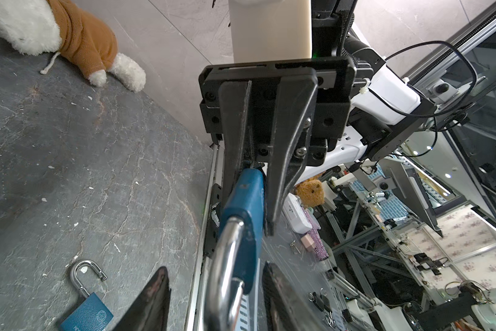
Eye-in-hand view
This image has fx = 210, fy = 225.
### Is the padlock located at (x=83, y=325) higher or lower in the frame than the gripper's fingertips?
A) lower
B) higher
A

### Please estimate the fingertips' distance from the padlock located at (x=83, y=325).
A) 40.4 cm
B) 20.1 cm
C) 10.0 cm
B

